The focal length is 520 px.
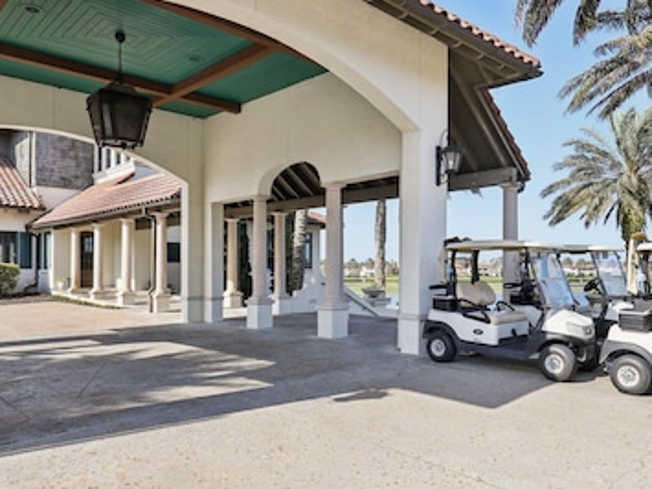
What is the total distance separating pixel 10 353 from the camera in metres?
8.62

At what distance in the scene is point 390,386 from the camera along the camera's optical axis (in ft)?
20.0

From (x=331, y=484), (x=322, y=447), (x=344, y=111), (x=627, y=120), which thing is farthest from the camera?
(x=627, y=120)

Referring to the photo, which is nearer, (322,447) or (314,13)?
(322,447)

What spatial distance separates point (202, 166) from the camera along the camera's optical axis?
12859 millimetres

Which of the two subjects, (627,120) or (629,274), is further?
(627,120)

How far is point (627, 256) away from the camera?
7.73 m

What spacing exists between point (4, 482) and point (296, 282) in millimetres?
15238

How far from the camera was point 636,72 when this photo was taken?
1353 cm

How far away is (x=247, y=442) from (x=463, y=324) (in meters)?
4.05

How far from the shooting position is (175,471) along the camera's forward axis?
11.9 feet

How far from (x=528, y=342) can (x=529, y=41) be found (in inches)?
300

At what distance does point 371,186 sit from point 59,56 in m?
6.74

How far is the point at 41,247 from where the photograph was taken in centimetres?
2223

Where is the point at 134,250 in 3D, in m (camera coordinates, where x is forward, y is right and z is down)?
(19.45, -6.97, 0.28)

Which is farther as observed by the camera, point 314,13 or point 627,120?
point 627,120

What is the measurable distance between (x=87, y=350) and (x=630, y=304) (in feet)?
27.4

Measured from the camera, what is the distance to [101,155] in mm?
24042

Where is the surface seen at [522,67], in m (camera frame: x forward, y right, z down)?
(8.13, 3.12, -2.78)

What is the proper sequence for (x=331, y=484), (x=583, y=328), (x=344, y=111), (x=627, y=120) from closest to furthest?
(x=331, y=484)
(x=583, y=328)
(x=344, y=111)
(x=627, y=120)

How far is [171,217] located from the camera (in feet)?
57.6

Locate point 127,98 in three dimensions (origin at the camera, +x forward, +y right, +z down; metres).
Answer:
(7.01, -2.58, -1.90)

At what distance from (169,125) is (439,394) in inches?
367
